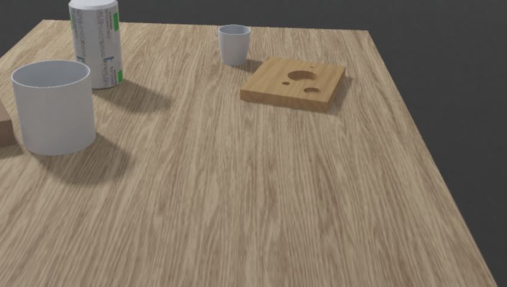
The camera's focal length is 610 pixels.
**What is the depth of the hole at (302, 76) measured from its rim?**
0.012 m

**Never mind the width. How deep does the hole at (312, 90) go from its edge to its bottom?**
0.005 m

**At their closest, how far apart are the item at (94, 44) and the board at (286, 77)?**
0.179 m

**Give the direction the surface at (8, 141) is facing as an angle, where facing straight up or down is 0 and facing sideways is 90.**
90 degrees

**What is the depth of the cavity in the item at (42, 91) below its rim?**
0.077 m

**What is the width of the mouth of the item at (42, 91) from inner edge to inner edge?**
0.084 m

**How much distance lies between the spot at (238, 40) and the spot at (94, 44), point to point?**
0.229 m

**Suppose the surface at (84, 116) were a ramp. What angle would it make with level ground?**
89 degrees

